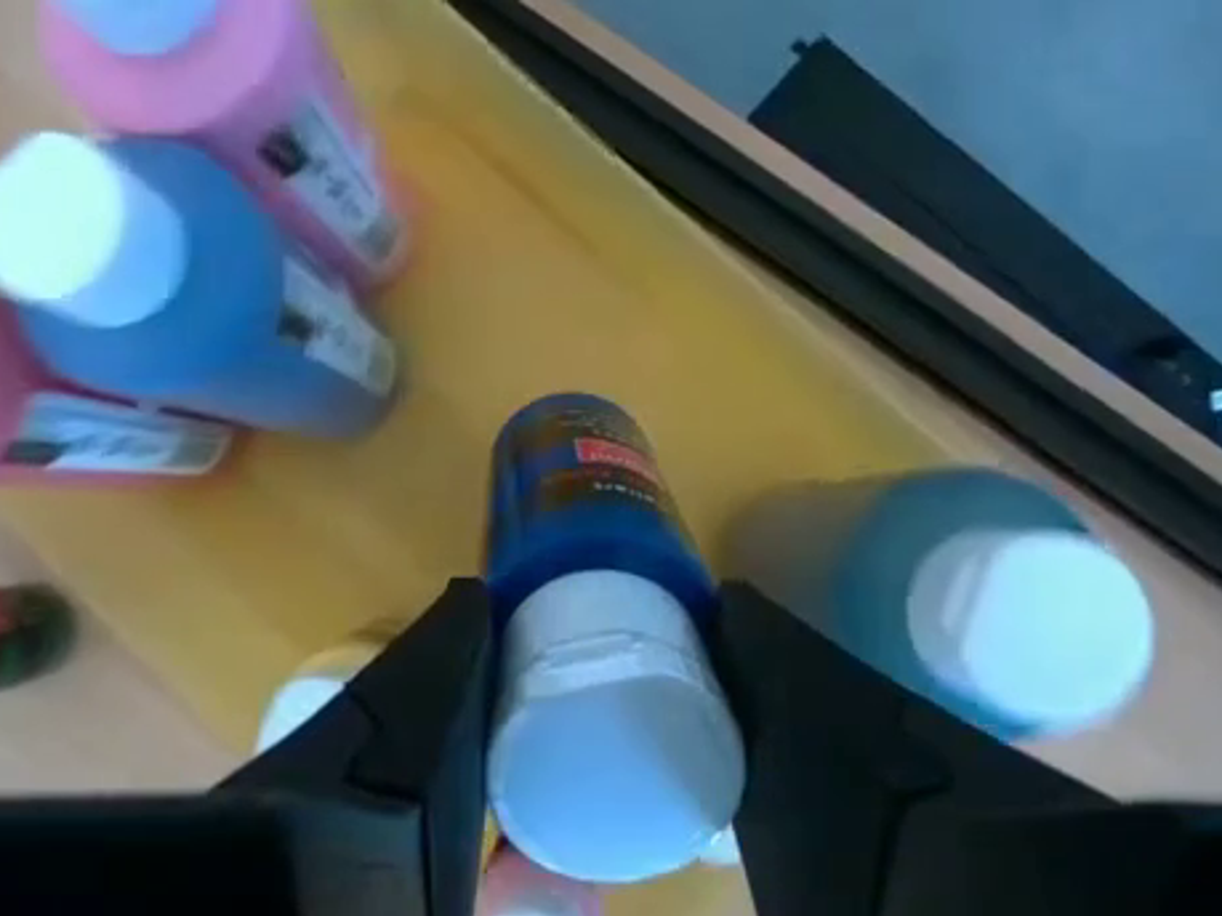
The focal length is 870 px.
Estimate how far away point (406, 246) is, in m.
0.291
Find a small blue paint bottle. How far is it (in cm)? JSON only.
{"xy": [584, 520], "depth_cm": 10.7}
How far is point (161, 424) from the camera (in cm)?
23.4
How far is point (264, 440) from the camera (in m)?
0.300
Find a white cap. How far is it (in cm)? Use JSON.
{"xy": [595, 733], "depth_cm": 8.3}
